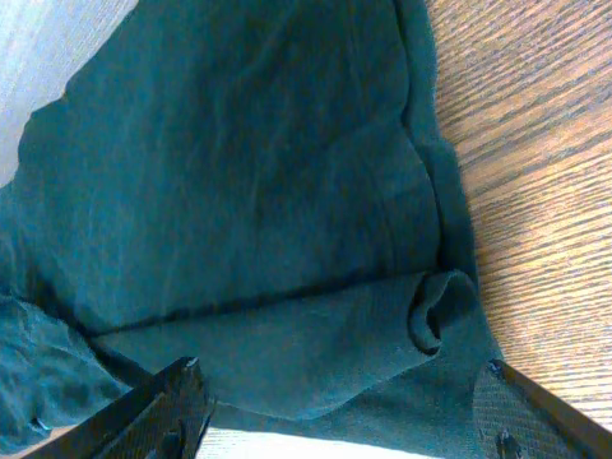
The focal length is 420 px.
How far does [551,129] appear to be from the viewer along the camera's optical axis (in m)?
0.12

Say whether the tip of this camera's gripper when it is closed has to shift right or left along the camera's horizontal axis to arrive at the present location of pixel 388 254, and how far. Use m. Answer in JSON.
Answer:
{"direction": "right", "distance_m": 0.025}

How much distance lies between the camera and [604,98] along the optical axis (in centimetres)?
11.1

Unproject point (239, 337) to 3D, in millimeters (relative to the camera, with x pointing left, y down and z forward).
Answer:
(34, 55, 214)

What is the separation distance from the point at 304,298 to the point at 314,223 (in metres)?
0.03

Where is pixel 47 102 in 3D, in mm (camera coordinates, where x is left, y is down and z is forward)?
(221, -109, 372)

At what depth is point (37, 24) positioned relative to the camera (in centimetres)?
36.7

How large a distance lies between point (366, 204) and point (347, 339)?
0.176 feet

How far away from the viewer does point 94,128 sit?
318mm

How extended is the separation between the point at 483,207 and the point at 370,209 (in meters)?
0.04

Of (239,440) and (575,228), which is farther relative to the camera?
(239,440)

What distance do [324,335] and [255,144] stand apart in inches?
3.80

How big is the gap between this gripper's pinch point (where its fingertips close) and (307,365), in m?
0.09

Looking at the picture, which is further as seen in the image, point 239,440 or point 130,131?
point 130,131

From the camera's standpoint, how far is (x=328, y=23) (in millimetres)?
168

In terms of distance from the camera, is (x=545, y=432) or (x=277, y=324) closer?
(x=545, y=432)

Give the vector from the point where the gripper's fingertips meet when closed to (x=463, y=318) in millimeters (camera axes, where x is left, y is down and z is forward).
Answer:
(-46, -4, 43)

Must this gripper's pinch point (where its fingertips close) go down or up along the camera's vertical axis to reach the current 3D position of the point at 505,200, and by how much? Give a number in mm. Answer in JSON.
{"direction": "up", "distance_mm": 44}

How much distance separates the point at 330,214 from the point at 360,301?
0.04 m

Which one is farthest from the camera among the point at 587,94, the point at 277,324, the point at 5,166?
the point at 5,166

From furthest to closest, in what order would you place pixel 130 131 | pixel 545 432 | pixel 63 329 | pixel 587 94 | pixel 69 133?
1. pixel 63 329
2. pixel 69 133
3. pixel 130 131
4. pixel 587 94
5. pixel 545 432

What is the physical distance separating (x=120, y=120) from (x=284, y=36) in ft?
0.52

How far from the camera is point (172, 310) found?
0.881 feet

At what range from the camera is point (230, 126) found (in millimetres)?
214

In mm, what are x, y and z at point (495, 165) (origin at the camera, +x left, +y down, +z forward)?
(-64, -22, 134)

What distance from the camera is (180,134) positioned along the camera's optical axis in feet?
0.80

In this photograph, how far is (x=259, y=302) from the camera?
212mm
